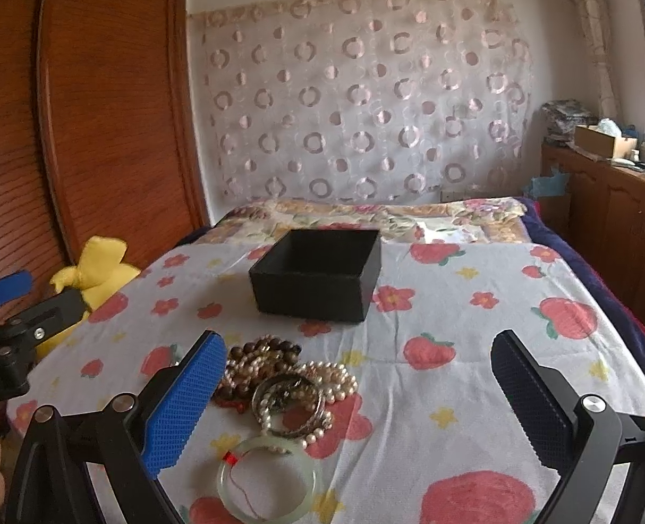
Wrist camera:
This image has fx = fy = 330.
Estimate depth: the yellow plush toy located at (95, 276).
64.8cm
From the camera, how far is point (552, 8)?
127.2cm
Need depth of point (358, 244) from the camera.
42.0cm
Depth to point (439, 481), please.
16.8cm
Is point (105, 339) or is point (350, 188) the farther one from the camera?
point (350, 188)
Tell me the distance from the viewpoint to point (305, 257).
44.6cm
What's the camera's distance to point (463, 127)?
182.8cm
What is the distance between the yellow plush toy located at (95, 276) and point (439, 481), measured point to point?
79.1cm
